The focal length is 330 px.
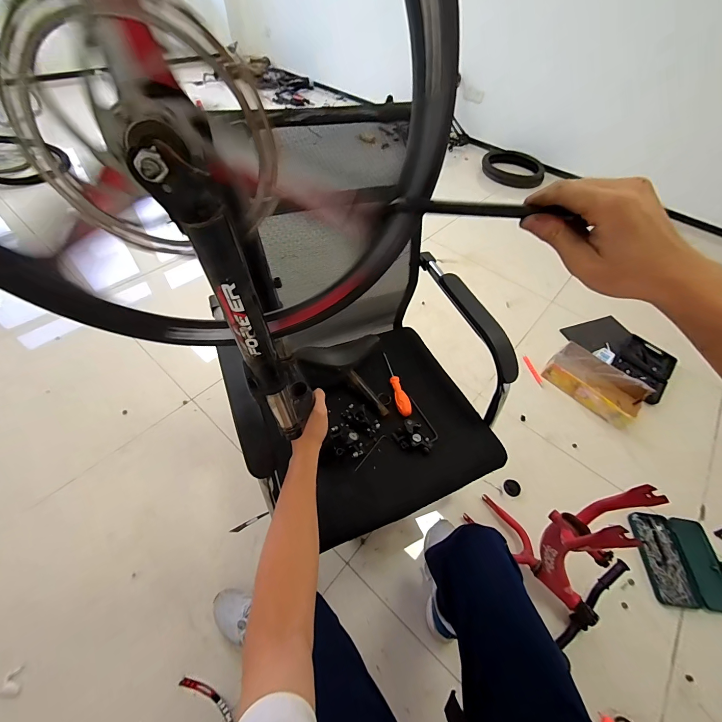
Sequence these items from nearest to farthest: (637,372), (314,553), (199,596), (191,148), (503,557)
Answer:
(191,148) → (314,553) → (503,557) → (199,596) → (637,372)

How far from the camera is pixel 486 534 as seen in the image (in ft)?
1.866

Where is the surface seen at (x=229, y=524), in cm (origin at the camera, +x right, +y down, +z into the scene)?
(-39.5, 49.1, 99.7)

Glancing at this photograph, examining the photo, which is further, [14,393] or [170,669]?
[14,393]

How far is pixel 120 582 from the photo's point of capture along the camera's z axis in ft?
2.943

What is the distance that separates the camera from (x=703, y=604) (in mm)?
939

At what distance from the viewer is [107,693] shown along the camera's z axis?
2.488ft

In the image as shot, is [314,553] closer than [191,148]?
No

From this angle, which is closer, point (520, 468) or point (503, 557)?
point (503, 557)

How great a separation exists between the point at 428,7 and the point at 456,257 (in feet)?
6.022

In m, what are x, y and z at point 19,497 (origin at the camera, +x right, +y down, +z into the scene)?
(-1.055, 0.421, 1.027)

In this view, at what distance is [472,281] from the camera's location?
6.237 ft

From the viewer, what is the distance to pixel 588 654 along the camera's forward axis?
34.29 inches

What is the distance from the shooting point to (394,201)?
10.92 inches

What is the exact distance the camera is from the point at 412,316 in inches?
66.14

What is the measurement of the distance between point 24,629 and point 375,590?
88.0cm

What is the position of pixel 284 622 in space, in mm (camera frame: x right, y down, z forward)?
(-77, 263, 335)

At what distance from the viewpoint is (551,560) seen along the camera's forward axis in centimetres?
81.3

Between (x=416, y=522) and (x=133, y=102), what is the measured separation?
111.8 cm

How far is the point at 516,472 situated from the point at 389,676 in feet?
2.324

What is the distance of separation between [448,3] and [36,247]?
14.39 inches

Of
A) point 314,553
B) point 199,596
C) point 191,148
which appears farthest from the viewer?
point 199,596

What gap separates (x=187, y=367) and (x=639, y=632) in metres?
1.655
